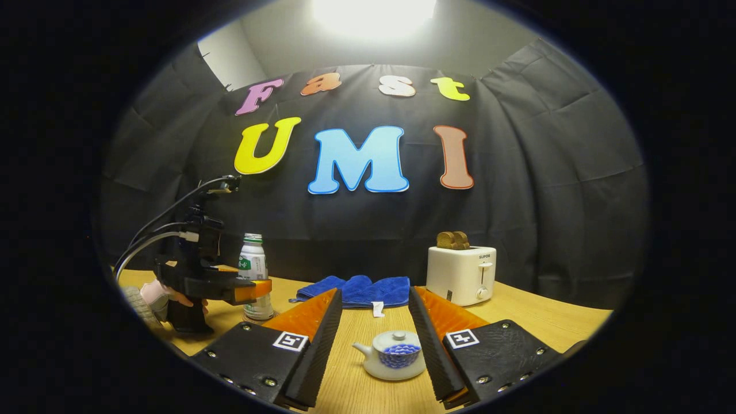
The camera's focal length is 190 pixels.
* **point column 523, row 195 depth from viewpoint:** 57 cm
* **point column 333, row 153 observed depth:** 74 cm
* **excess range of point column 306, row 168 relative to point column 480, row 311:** 42 cm
